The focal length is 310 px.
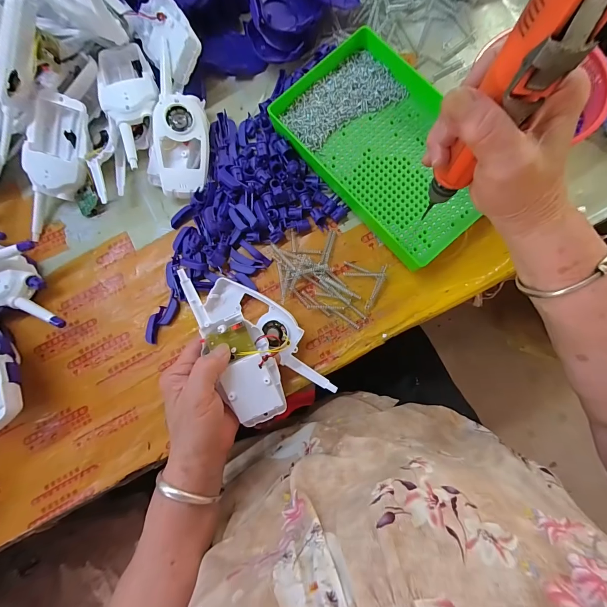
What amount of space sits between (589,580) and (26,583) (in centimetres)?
78.1

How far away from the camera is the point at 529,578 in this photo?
0.16 metres

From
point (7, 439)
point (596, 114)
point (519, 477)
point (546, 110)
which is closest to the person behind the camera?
point (546, 110)

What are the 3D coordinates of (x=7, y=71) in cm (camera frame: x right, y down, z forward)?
(-29.5, -23.1, 31.4)

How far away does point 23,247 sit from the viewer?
0.34m

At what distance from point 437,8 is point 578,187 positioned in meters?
0.27

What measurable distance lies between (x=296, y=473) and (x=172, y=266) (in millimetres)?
255

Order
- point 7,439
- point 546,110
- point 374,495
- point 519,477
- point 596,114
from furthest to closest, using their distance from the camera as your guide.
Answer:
point 7,439 > point 596,114 > point 519,477 > point 374,495 > point 546,110

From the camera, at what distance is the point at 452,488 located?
209mm

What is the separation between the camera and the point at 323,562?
0.20 metres

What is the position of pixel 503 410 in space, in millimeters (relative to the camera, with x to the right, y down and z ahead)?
(635, 339, 1001)

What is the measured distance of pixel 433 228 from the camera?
1.129 ft

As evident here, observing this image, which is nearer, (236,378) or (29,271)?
(236,378)

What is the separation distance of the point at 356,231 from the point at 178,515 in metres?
0.33

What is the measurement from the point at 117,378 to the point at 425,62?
0.52 metres

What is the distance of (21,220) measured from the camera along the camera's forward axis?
1.308ft

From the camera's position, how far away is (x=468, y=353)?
1.02 meters

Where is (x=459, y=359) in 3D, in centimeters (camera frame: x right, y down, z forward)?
(52.0, 18.7, 104.7)

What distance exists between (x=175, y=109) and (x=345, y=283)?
10.76 inches

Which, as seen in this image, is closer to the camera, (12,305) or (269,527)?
(269,527)

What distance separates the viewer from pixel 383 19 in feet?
1.23

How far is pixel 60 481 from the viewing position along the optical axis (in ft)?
1.12

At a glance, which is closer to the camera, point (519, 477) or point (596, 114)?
point (519, 477)
